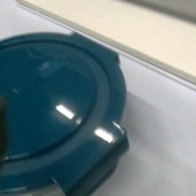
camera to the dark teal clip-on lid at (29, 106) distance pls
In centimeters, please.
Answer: 17.3
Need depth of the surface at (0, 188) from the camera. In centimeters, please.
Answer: 13.5
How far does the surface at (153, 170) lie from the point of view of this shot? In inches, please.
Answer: 8.3
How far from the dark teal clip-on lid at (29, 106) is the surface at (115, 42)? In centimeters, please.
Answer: 16.8
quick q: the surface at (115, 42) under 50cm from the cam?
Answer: Yes
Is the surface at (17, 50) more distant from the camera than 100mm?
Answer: Yes
